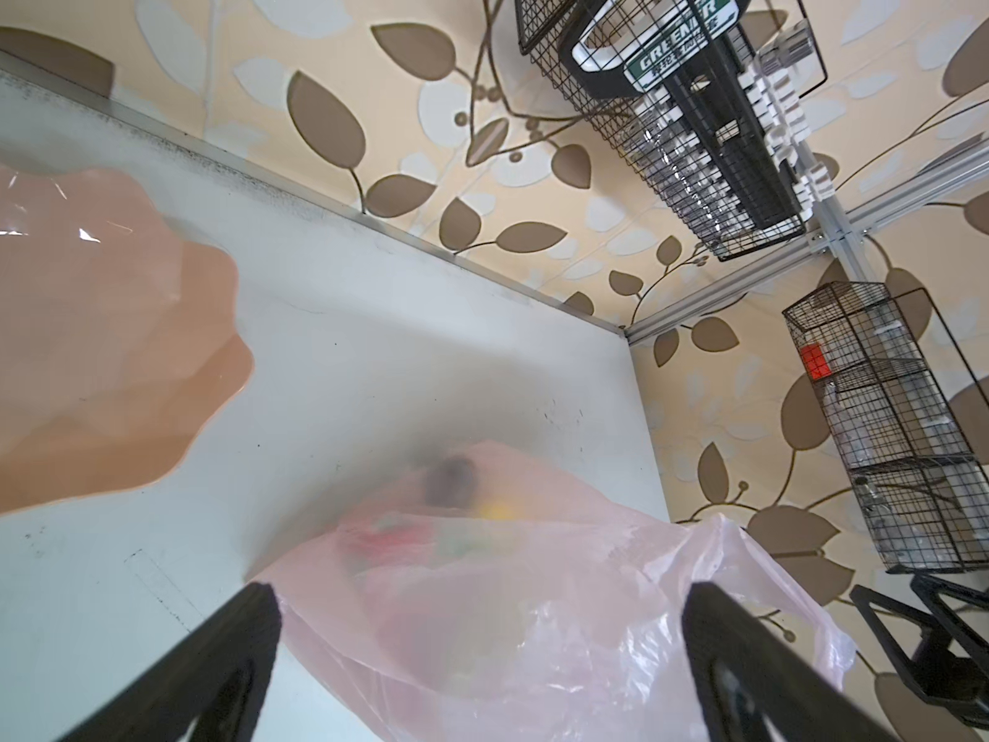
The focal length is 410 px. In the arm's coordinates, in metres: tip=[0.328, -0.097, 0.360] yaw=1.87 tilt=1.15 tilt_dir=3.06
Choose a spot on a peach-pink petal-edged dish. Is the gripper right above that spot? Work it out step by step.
Peach-pink petal-edged dish: at (52, 354)
Where the gripper would land: (197, 633)
Gap right in the image ≈ -0.150 m
Gap up in the image ≈ 0.169 m
Image right, in the arm's axes = (cos(yaw), sin(yaw)) = (cos(1.87), sin(1.87)) = (-0.295, 0.956)
Image up, in the arm's axes = (-sin(yaw), cos(yaw)) = (-0.956, -0.295)
Move = gap right × image right + gap up × image up = -0.150 × (-0.295, 0.956) + 0.169 × (-0.956, -0.295) = (-0.117, -0.193) m
Goal = tip + move = (0.328, -0.097) + (-0.117, -0.193) = (0.211, -0.290) m
Length of the move = √((-0.117)² + (-0.193)²) = 0.226 m
Lined up (within 0.02 m)? 0.226 ≥ 0.02, so no
